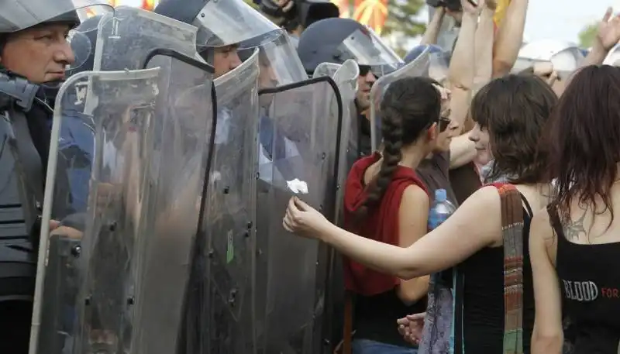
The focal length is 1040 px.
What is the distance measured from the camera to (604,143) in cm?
264

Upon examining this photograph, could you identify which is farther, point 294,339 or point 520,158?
point 294,339

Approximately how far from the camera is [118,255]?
2.96 m

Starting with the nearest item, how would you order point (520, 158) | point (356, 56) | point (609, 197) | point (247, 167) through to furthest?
point (609, 197) < point (520, 158) < point (247, 167) < point (356, 56)

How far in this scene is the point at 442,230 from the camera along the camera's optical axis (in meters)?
2.98

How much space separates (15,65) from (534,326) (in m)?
1.71

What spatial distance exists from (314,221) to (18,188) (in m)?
0.87

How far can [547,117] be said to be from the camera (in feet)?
10.4

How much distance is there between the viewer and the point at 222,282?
358 cm

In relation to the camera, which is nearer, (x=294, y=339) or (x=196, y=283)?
(x=196, y=283)

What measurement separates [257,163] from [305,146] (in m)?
0.30

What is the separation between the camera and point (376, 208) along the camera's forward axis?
385cm

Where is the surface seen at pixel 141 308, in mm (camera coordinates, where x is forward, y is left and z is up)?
(3061, 497, -389)

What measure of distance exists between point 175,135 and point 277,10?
3.54 metres

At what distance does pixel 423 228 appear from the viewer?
3738mm

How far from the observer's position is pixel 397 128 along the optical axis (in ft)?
12.9

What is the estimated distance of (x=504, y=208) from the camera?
115 inches

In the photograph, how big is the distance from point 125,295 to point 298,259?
1.25 m

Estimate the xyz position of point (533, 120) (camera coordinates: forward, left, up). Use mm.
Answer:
(3139, -677, 171)

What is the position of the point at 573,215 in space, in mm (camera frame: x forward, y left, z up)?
(2660, -677, -99)

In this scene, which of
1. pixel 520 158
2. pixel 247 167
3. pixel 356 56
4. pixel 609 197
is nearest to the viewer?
pixel 609 197

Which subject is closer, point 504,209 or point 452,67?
point 504,209

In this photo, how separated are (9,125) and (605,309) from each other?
166 centimetres
